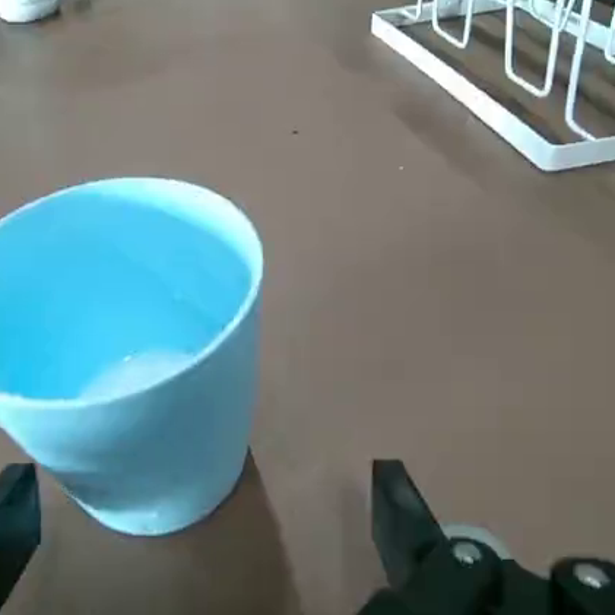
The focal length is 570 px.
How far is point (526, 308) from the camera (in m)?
0.223
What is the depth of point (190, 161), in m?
0.327
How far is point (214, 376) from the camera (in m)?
0.117
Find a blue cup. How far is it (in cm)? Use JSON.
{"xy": [95, 319], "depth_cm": 17.7}
